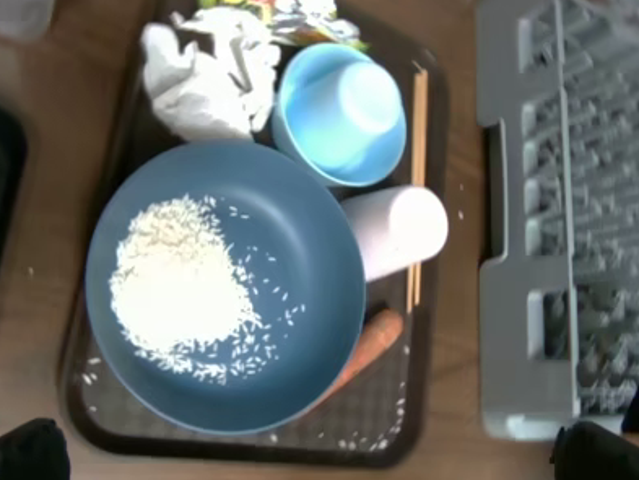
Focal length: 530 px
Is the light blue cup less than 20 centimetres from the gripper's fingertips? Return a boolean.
false
